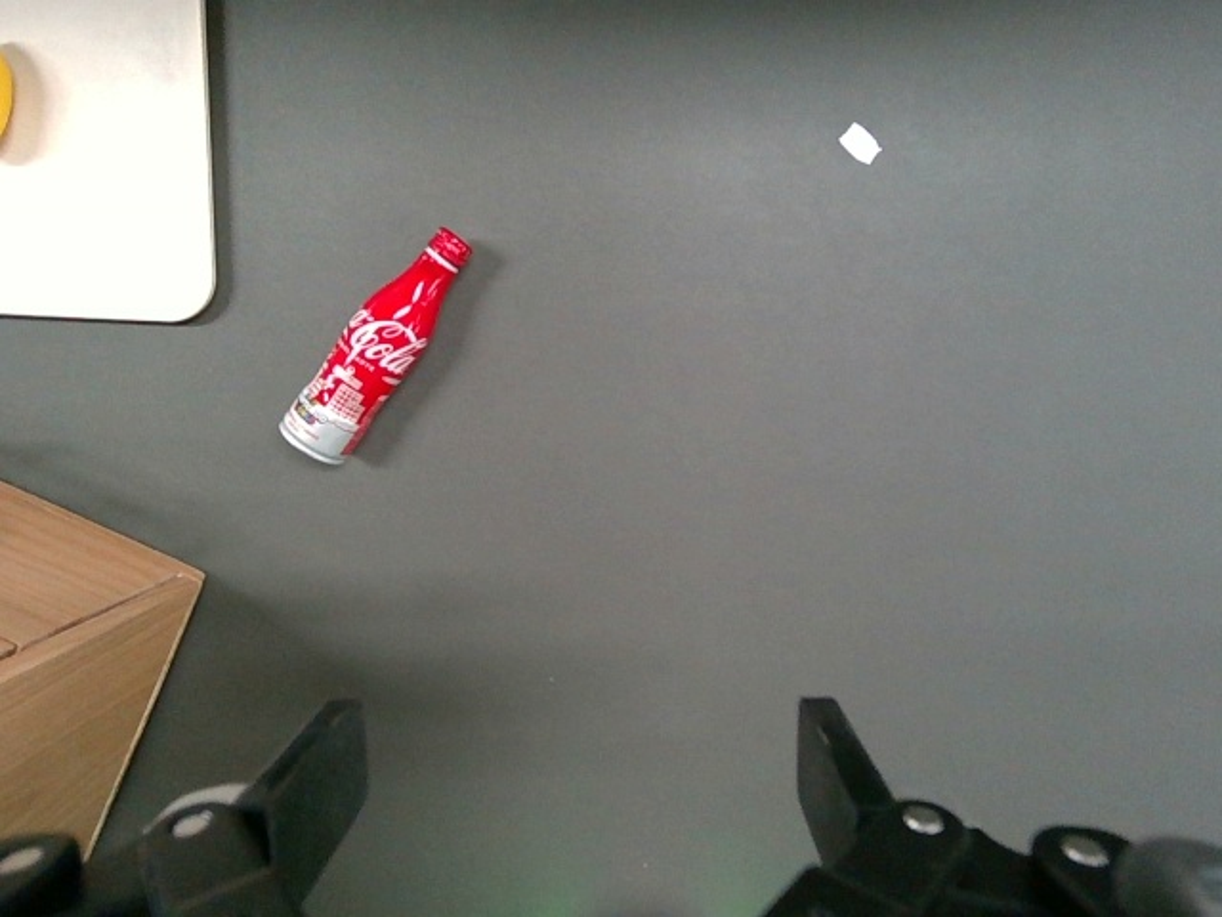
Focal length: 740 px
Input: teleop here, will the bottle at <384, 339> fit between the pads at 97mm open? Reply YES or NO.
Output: YES.
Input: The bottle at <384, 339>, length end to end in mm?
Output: 189mm.
